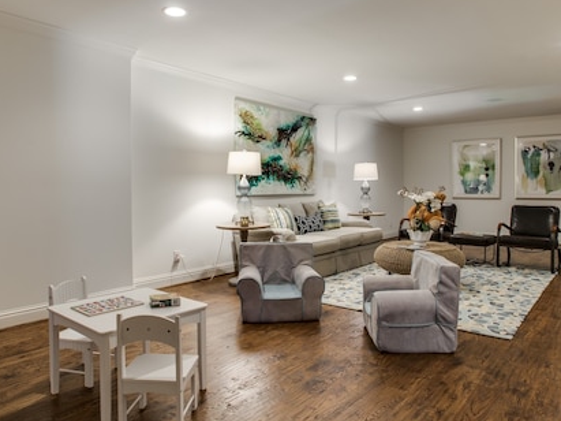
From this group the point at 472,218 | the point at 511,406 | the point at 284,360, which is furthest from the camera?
the point at 472,218

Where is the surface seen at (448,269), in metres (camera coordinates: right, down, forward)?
(1.20, 0.42, 3.22)

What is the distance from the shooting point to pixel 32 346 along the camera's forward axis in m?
3.38

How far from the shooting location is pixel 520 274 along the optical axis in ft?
19.4

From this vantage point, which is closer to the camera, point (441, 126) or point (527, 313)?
point (527, 313)

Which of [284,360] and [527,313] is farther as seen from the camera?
[527,313]

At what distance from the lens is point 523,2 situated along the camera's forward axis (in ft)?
10.8

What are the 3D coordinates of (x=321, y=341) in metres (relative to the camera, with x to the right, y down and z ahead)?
(0.32, 1.01, 3.53)

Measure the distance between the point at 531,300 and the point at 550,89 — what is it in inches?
136

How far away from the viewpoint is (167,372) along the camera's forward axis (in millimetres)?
2230

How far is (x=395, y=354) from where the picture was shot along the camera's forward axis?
10.7 feet

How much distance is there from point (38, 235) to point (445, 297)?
11.2 feet

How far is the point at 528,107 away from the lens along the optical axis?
7.86m

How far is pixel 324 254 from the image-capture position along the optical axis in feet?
18.8

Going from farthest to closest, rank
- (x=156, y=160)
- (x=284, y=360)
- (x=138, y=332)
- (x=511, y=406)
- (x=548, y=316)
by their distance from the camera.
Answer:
(x=156, y=160) → (x=548, y=316) → (x=284, y=360) → (x=511, y=406) → (x=138, y=332)

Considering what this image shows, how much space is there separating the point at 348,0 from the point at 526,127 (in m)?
7.42

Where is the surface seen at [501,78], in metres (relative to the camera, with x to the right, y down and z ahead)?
(2.87, -1.71, 5.72)

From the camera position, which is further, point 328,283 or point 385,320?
point 328,283

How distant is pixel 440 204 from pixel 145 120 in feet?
11.3

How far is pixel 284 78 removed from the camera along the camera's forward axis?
5747mm

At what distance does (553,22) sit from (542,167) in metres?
6.07

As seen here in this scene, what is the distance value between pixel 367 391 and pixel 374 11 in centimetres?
277

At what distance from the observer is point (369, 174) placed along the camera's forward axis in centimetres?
790
